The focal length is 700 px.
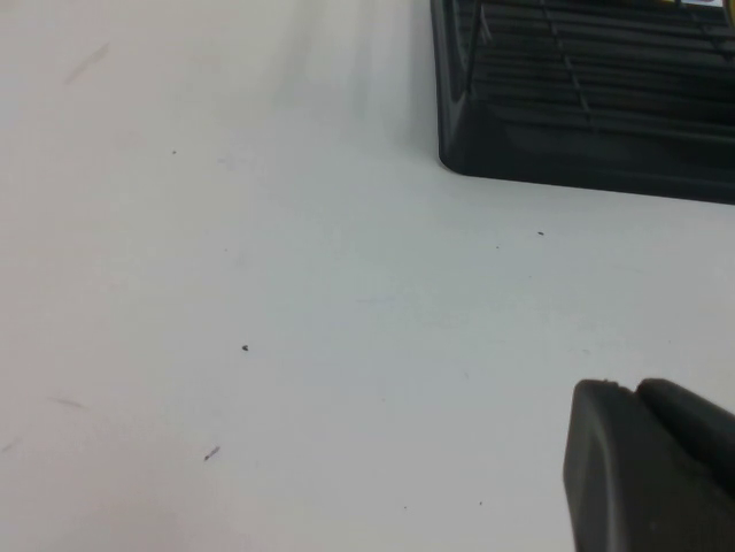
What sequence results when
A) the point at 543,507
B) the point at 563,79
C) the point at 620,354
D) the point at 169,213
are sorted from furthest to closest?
the point at 563,79 > the point at 169,213 > the point at 620,354 > the point at 543,507

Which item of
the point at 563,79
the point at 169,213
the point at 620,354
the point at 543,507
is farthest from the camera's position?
the point at 563,79

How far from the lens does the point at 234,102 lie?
431 mm

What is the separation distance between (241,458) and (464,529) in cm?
8.4

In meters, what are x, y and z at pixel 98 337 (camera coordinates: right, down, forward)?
(-0.115, 0.023, 0.297)

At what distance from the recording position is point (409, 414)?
0.272 meters

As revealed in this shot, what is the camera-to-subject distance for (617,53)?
46.7 cm

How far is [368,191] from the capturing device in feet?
1.220

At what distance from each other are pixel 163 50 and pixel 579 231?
302 millimetres

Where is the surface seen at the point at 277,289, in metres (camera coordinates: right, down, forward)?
(-0.042, 0.003, 0.319)

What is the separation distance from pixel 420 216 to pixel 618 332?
0.112m

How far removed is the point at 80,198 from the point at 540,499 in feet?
0.874

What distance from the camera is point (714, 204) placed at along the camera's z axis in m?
0.377

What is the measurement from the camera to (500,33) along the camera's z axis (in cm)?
48.3

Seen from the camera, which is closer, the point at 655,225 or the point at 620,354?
the point at 620,354

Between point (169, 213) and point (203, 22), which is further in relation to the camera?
point (203, 22)

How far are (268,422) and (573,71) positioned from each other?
12.01 inches

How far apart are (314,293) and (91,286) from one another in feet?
0.329

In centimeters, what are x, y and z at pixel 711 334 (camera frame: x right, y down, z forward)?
(15.0, 2.2, 30.9)

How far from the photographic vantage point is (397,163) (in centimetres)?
39.1

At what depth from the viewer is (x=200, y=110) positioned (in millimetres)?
422

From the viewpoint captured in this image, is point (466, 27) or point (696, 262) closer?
point (696, 262)

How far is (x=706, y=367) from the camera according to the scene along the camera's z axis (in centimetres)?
29.4
